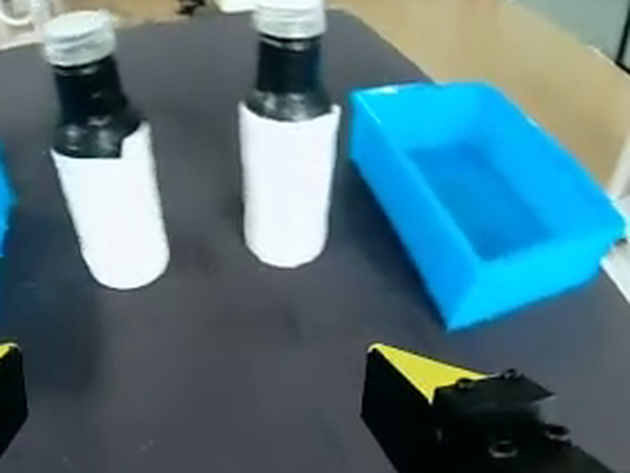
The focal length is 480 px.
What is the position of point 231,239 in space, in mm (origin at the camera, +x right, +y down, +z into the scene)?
(-68, 3, 382)

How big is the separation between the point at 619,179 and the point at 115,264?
1.633 m

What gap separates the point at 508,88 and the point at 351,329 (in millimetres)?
2438

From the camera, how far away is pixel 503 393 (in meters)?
0.080

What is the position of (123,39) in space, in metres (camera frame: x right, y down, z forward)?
(-0.297, -0.316, 0.662)

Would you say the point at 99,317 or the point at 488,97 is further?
the point at 488,97

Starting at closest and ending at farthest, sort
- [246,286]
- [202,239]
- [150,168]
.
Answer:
1. [150,168]
2. [246,286]
3. [202,239]

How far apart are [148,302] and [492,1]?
13.520 ft

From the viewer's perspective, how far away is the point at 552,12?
339.7 cm

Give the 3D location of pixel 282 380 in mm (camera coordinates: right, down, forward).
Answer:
(-18, 94, 299)

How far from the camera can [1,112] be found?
49.1 centimetres

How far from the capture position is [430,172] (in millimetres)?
465

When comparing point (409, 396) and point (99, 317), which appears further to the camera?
point (99, 317)

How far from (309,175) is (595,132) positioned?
94.50 inches

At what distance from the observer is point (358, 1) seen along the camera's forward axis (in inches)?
123.27

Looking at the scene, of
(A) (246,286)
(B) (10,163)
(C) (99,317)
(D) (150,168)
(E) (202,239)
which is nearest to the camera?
(D) (150,168)

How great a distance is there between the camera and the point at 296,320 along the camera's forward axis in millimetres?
334

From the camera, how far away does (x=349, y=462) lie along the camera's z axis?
264 millimetres

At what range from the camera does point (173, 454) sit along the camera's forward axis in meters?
0.253

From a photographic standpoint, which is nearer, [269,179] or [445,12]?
[269,179]

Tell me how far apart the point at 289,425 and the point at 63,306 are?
0.607ft

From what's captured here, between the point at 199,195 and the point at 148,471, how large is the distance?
251mm

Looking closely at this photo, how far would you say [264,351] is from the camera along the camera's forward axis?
0.314 meters
